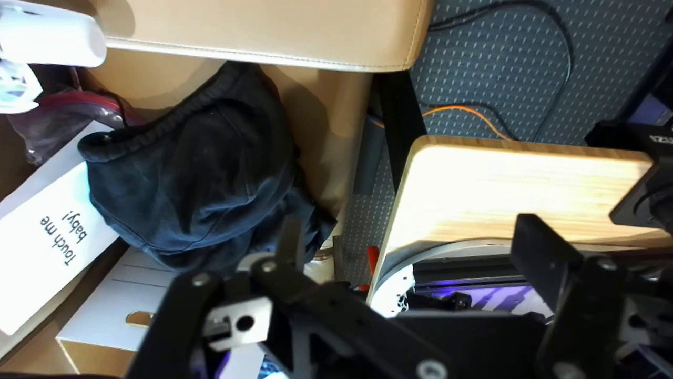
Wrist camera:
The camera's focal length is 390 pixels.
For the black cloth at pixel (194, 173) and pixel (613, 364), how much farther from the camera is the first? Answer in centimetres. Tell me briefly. Approximately 50.7 centimeters.
